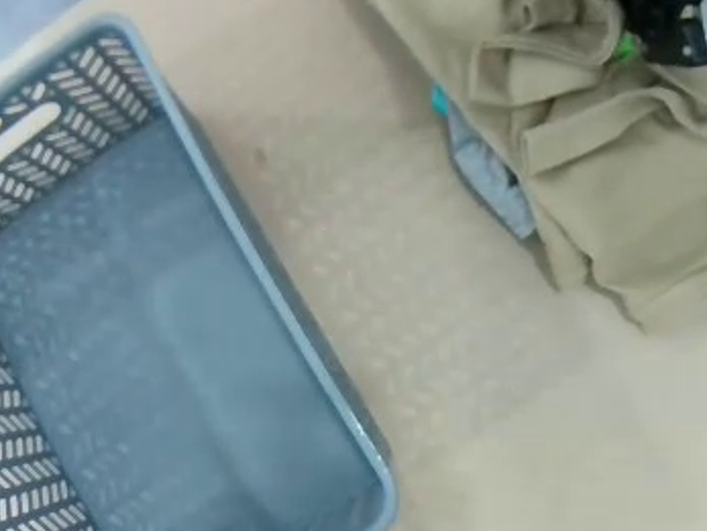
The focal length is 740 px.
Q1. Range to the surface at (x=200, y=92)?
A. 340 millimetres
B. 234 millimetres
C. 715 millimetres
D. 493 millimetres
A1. D

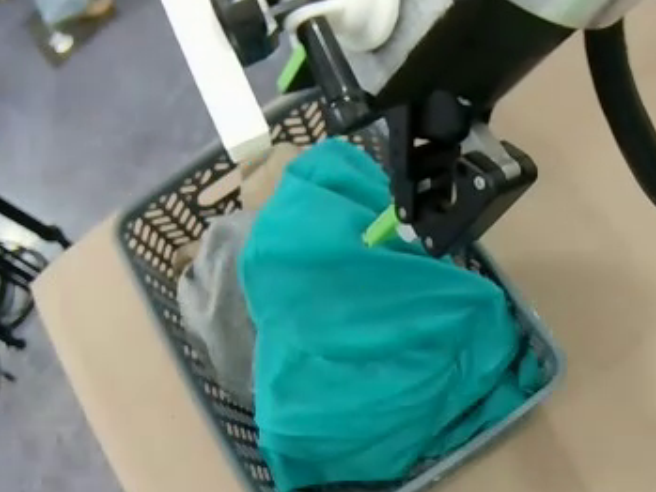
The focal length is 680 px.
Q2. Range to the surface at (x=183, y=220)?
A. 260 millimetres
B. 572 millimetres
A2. B

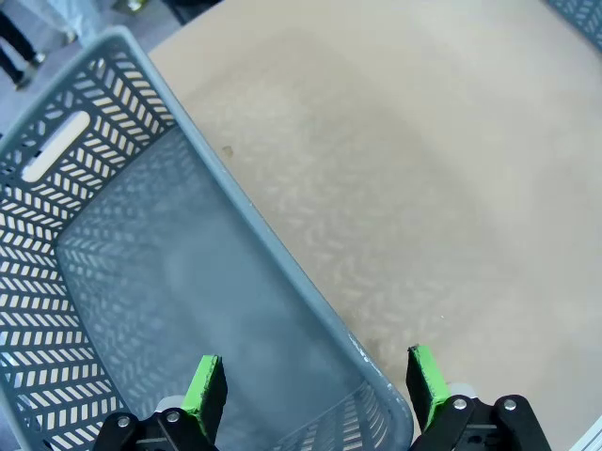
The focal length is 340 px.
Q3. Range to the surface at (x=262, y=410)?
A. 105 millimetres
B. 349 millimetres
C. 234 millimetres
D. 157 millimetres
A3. C

